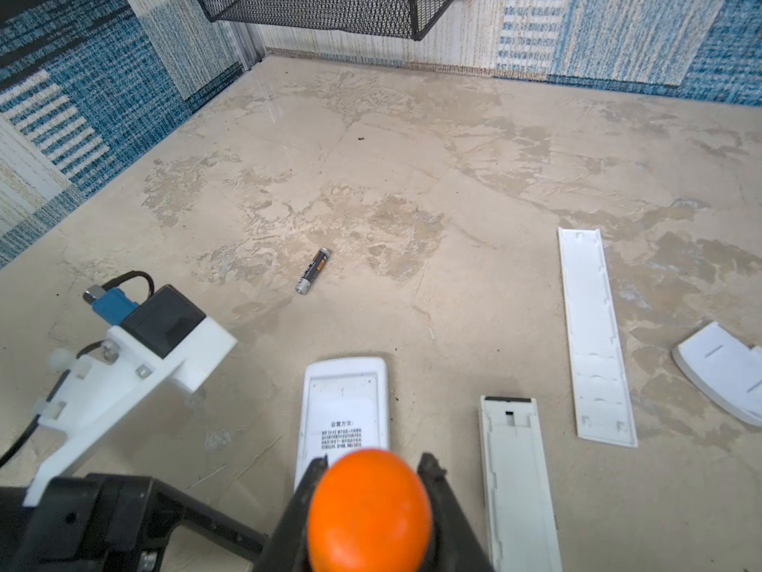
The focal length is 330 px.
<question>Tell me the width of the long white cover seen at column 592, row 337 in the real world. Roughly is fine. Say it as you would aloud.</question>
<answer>Three centimetres.</answer>
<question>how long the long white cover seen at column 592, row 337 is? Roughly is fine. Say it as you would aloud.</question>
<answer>Fifteen centimetres.</answer>
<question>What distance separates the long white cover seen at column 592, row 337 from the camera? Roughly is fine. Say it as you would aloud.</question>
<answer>Twenty-two centimetres.</answer>
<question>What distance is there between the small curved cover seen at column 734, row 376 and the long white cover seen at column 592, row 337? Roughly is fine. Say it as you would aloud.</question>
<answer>Seven centimetres.</answer>
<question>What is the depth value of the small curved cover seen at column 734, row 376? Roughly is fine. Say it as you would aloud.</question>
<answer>Nineteen centimetres.</answer>
